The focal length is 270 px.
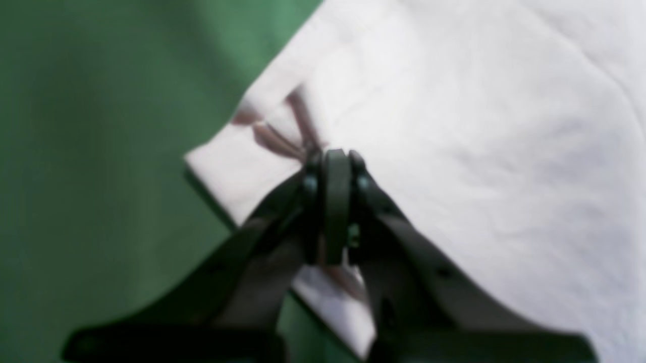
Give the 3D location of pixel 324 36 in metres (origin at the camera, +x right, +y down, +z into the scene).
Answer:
(-0.002, -0.071, 0.130)

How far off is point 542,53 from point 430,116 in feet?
0.238

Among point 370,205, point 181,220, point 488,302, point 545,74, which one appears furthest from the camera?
point 545,74

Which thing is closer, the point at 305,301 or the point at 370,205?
the point at 370,205

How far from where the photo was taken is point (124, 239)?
11.1cm

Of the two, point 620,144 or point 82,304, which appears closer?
point 82,304

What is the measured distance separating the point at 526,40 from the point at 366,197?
0.429ft

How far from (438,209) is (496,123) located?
52 millimetres

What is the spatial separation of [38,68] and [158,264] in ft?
0.320

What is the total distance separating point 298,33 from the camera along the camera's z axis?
0.127 meters

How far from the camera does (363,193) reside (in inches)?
3.68

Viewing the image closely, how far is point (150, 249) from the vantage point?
0.366 ft

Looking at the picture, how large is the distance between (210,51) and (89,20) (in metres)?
0.053

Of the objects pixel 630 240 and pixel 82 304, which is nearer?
pixel 82 304

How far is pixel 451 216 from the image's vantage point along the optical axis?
12.8 cm

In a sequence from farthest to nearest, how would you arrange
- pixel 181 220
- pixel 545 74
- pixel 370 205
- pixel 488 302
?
pixel 545 74
pixel 181 220
pixel 370 205
pixel 488 302

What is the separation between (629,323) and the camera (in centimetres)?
12.8

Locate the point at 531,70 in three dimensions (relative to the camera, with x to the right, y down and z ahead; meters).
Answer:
(0.105, -0.059, 0.140)

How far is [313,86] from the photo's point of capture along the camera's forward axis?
12.7 cm

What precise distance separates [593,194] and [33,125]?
0.840 feet

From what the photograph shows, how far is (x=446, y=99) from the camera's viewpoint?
13.3cm

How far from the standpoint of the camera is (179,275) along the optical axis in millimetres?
112

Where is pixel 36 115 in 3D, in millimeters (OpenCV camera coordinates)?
(-121, -29, 111)
